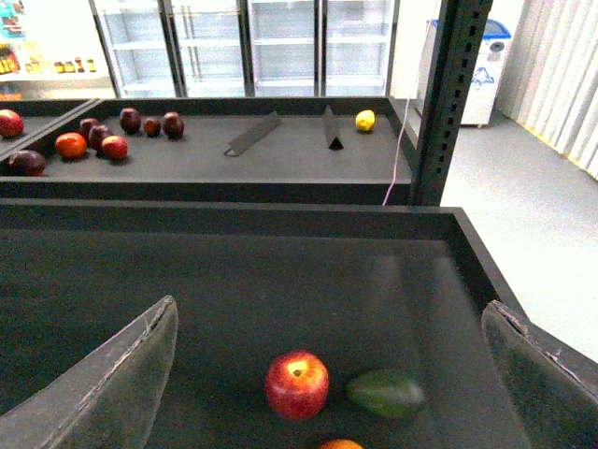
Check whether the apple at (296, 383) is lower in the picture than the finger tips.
yes
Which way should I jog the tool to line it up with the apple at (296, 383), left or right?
left
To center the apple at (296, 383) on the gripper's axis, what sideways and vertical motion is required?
left by 1.2 centimetres, then down by 31.7 centimetres
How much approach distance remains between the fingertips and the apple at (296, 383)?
21.9 centimetres
